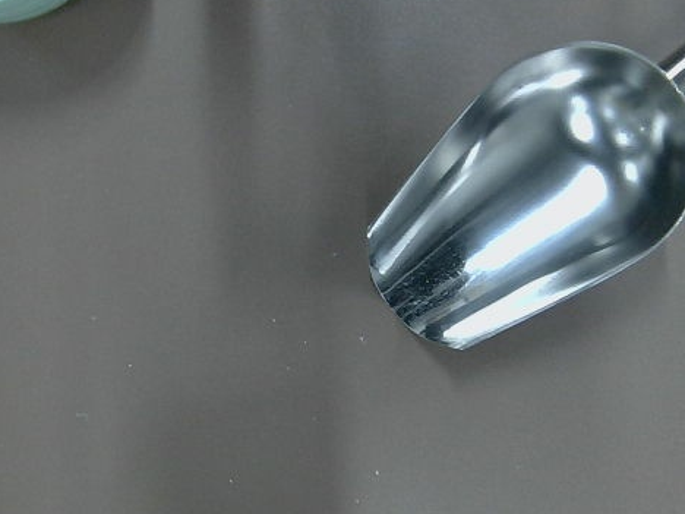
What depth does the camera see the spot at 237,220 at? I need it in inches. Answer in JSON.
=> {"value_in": 13.3}
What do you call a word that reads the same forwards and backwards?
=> A palindrome.
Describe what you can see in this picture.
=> A shiny metal scoop lies on a plain grey-brown surface dotted with a few tiny pale specks, with the edge of a pale green object in the top left corner.
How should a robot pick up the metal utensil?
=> Grip it firmly by its handle and keep the bowl level so that anything inside doesn't spill.
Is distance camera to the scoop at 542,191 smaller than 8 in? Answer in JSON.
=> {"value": false}
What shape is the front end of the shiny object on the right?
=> It is an open, curved trough with a rounded front edge.
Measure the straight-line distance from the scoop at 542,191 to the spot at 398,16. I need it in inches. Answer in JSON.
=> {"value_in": 4.6}
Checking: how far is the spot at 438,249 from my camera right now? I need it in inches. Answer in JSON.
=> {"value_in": 12.3}
